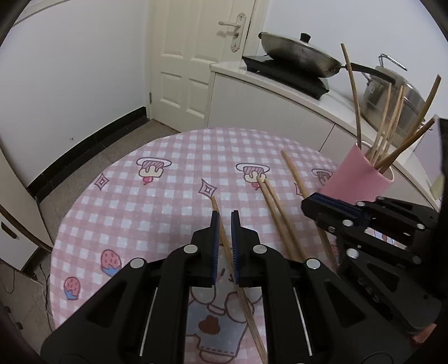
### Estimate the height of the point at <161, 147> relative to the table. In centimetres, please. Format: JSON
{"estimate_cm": 0.0}

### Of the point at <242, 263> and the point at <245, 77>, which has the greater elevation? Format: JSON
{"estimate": "point at <242, 263>"}

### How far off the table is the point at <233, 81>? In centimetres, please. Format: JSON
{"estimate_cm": 3.7}

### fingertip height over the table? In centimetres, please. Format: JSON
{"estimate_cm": 6.3}

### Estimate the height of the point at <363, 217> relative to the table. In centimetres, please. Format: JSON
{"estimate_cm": 10.6}

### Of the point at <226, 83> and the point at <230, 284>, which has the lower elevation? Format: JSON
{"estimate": "point at <230, 284>"}

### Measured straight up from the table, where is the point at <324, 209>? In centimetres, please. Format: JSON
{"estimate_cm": 9.1}

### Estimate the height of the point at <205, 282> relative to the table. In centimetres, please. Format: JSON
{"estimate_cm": 9.8}

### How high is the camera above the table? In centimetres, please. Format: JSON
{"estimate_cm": 18.0}

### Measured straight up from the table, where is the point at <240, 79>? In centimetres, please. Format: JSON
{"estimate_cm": 4.8}

